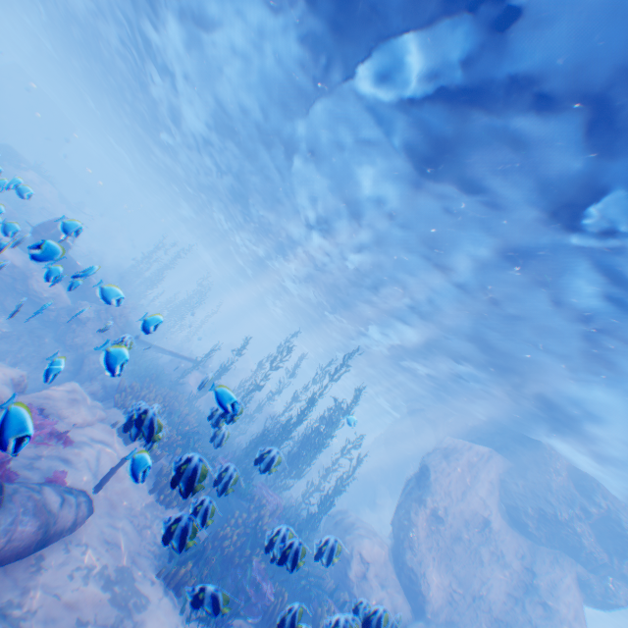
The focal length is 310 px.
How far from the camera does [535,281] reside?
9.92 meters

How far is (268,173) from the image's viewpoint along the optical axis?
57.6 ft

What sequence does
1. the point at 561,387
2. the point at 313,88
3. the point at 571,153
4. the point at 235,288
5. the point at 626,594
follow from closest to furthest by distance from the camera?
the point at 571,153 < the point at 313,88 < the point at 561,387 < the point at 626,594 < the point at 235,288

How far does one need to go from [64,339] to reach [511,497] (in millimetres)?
23669

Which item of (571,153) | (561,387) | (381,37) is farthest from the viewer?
(561,387)

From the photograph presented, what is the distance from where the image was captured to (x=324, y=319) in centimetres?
3114

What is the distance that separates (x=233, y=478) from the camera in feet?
18.7

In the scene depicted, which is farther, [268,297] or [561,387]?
[268,297]

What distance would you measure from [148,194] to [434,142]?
59.0m

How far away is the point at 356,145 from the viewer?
36.9ft

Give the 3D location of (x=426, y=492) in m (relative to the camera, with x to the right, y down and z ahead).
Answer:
(5.29, 8.38, 14.77)

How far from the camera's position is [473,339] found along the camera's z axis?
1475 centimetres

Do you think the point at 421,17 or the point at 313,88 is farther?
the point at 313,88

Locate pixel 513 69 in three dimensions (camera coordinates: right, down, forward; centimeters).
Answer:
(415, -509, 653)

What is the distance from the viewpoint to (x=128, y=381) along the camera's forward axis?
15586 mm

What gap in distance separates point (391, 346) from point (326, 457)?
2053 centimetres

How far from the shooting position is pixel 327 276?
73.2 feet

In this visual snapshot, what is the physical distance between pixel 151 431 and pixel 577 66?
31.9 ft

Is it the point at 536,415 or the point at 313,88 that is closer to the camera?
the point at 313,88

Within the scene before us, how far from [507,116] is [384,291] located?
11.1 m

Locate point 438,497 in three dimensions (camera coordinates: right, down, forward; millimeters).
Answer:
(5744, 8514, 14531)

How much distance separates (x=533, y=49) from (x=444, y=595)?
18350mm

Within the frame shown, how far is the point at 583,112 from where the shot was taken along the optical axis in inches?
245
